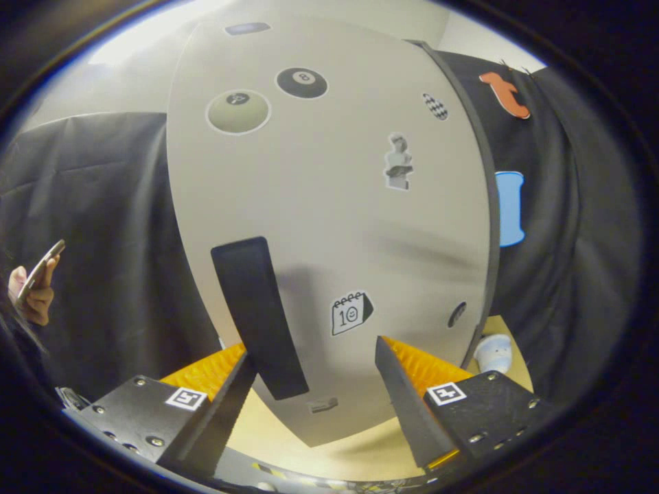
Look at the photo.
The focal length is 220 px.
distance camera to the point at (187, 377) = 75 mm
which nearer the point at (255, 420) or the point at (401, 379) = the point at (401, 379)
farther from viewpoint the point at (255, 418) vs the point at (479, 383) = the point at (255, 418)
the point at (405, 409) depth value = 72 mm
